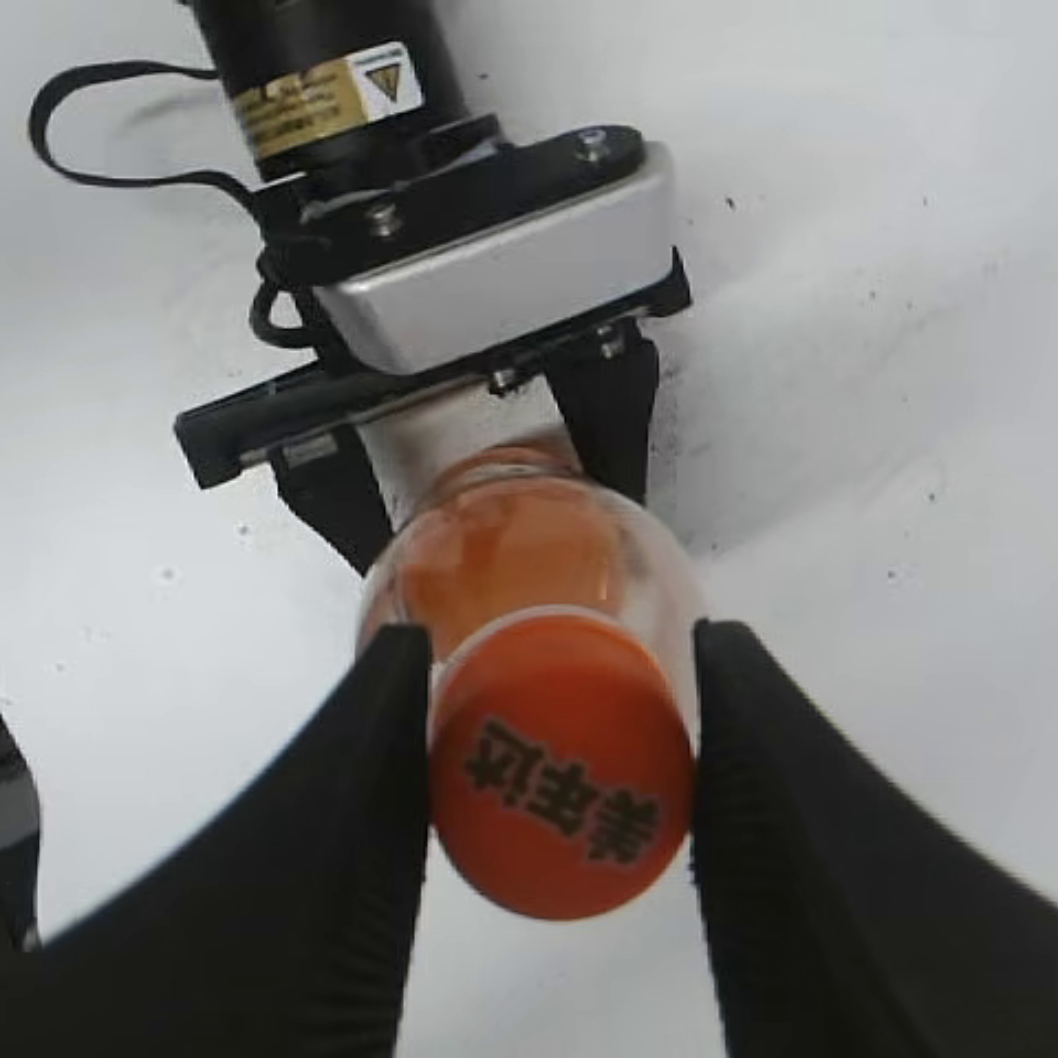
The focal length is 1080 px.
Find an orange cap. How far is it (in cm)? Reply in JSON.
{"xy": [558, 754], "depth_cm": 10.8}
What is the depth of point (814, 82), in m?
0.35
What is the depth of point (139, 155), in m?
0.34
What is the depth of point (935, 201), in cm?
35.2
